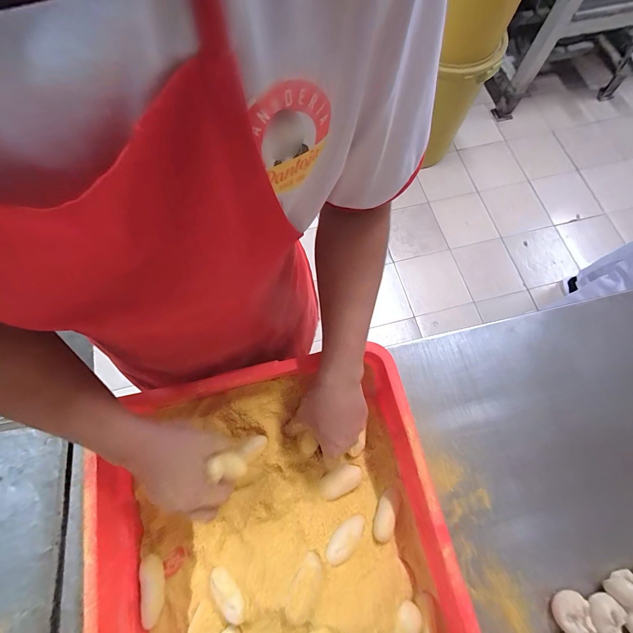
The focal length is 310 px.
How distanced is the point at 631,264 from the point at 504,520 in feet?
3.53

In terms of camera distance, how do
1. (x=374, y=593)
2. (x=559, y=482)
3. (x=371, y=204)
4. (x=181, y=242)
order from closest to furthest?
(x=181, y=242), (x=371, y=204), (x=374, y=593), (x=559, y=482)

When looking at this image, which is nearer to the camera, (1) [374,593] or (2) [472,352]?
(1) [374,593]

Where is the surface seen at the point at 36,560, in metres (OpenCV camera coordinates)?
(-0.358, 0.312, 0.392)

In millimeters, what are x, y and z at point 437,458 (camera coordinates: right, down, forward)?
(196, 229, 496)

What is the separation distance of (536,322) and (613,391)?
0.872ft

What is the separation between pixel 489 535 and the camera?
45.8 centimetres

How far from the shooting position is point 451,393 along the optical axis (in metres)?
0.53

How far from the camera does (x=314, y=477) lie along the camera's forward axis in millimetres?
444

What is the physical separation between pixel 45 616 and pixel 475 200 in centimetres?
208.7

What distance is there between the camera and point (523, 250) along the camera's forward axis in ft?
5.47

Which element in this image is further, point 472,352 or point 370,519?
point 472,352

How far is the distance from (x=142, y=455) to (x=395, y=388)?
0.32 m

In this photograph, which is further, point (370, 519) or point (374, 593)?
point (370, 519)

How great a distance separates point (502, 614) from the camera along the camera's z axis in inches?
16.80

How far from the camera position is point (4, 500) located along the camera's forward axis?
418mm

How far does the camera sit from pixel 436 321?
1471 mm

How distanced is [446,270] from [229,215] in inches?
61.71

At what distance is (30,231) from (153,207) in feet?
0.19

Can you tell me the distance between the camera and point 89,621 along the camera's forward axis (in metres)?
0.34

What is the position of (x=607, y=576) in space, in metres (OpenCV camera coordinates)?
(0.412, 0.368, 0.434)

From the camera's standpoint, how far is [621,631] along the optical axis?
0.41 metres

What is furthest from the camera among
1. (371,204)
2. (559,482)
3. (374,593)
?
(559,482)
